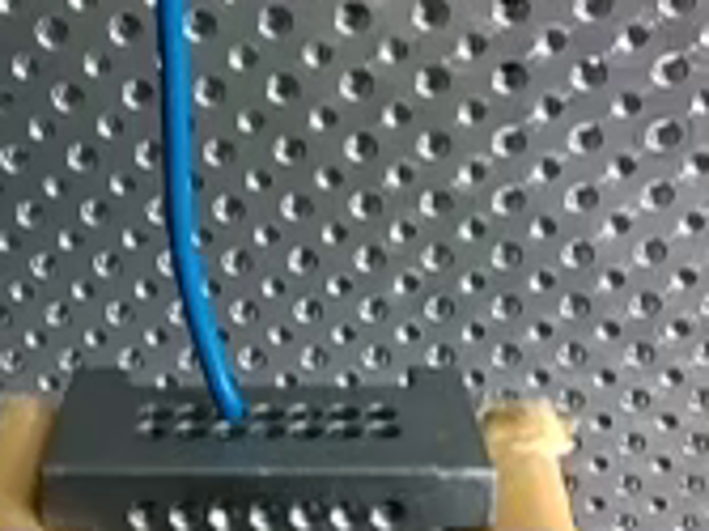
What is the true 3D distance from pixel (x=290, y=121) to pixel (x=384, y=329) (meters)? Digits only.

0.078

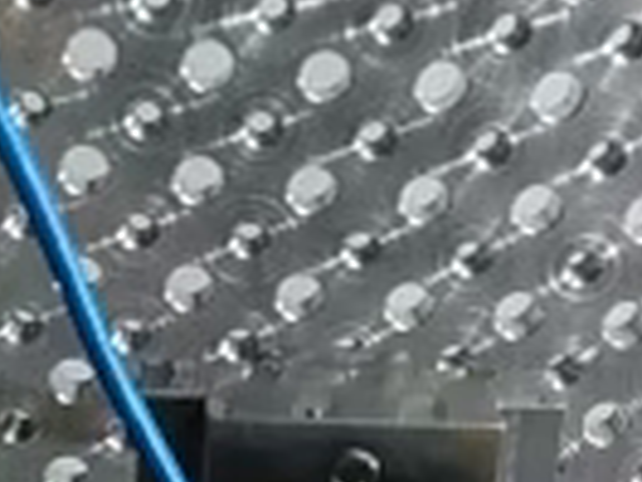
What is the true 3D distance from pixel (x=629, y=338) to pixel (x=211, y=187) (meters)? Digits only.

0.083

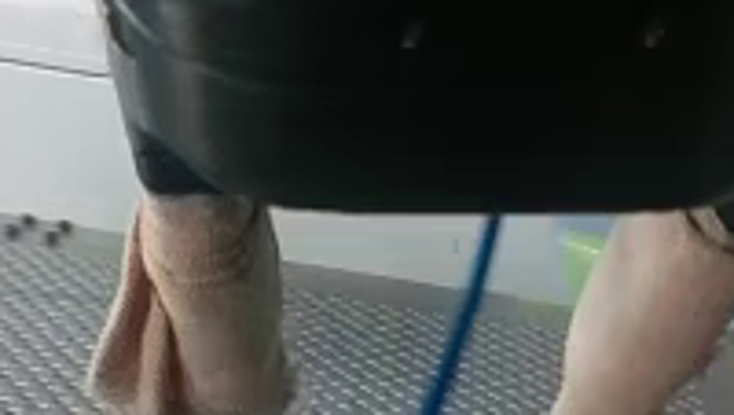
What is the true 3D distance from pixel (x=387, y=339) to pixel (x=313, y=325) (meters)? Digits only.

0.052

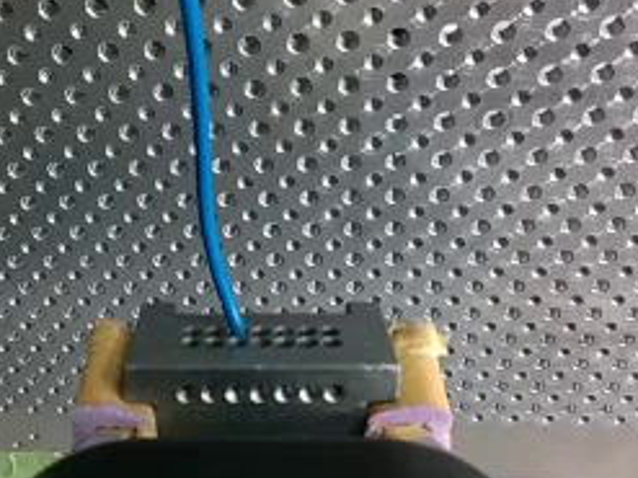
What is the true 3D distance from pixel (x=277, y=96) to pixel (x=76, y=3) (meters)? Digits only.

0.090

